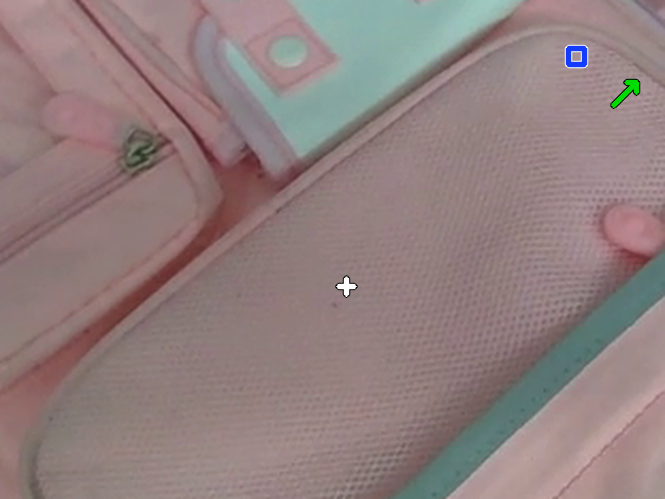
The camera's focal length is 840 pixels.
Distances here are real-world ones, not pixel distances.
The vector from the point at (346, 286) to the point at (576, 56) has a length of 0.107 meters.
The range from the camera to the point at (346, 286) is 0.237 meters.
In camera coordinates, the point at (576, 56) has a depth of 0.265 meters.
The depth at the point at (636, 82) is 0.258 meters.
